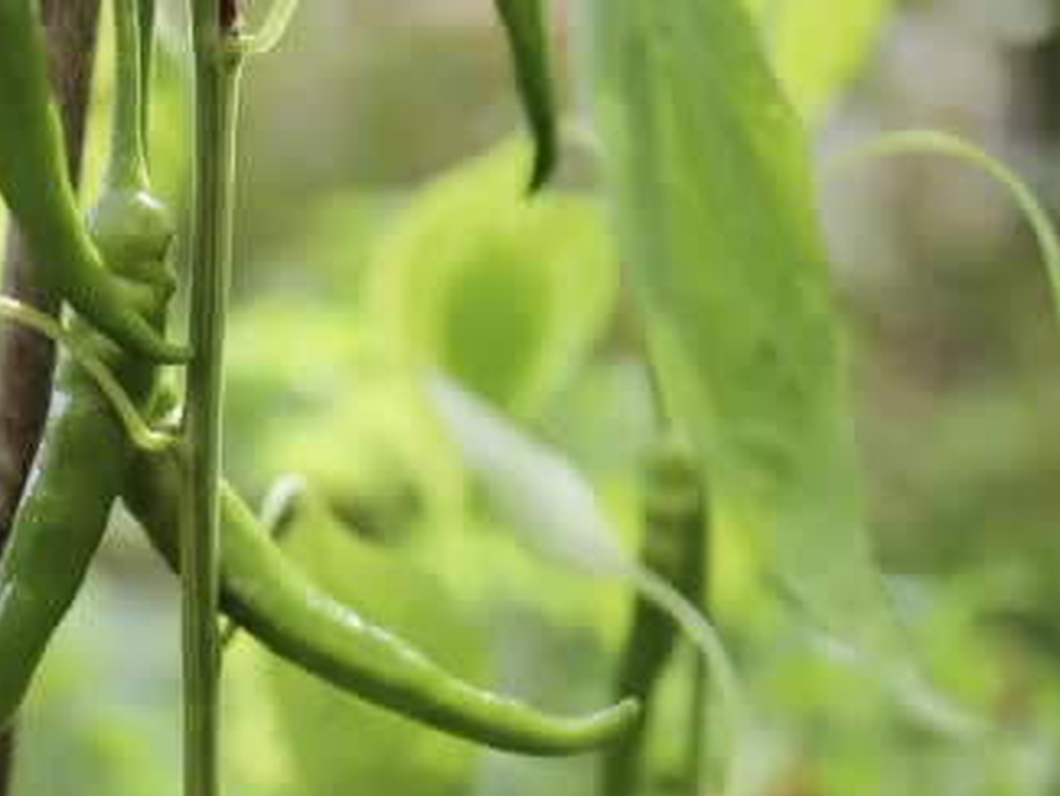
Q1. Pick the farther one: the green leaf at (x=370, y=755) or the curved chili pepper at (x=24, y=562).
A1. the green leaf

